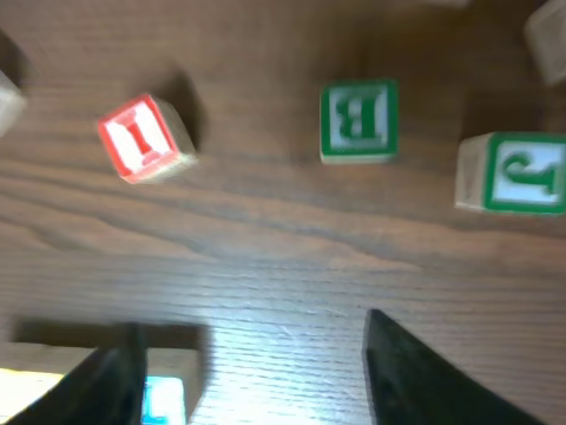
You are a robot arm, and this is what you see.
Question: How far away from the viewer does point (x=469, y=265) sit in centimeters? Tell me briefly.
Answer: About 19.0 centimeters from the camera.

Question: Find the distance between point (x=52, y=51) and the camera. Measure in centimeters. Tell me briefly.
Answer: I'd estimate 19.8 centimeters.

Question: Estimate how far point (x=237, y=45) lies from point (x=52, y=51) in the physical scene. Measure in centimeters. Tell me briefly.
Answer: Roughly 10.4 centimeters in a straight line.

Question: how far is point (x=469, y=265) from point (x=519, y=190) in real life
Measure in centimeters. Tell me briefly.
Answer: Approximately 4.7 centimeters.

Question: Which one is farther, camera-wise: point (x=363, y=124) or point (x=228, y=399)? Tell me briefly.
Answer: I'd go with point (x=228, y=399).

Question: What distance is point (x=519, y=190) from the camera at in centimeters? Tell me briefly.
Answer: Approximately 15.7 centimeters.

